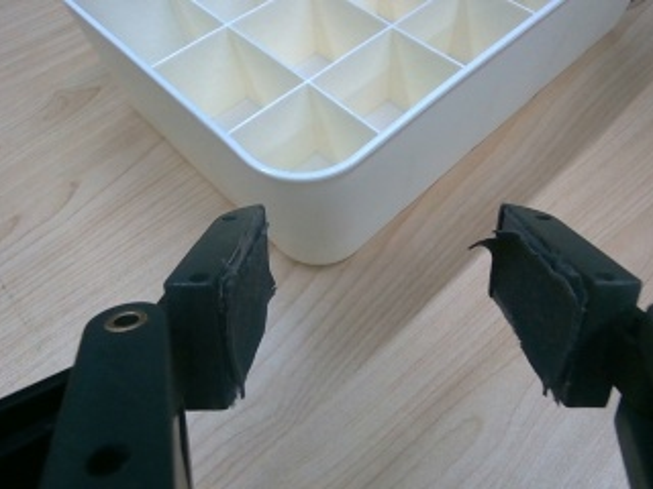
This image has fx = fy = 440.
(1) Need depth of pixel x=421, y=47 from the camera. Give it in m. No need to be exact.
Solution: about 0.21 meters
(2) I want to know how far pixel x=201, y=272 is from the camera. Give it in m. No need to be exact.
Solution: about 0.08 meters
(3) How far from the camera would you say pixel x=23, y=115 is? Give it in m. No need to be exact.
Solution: about 0.29 meters
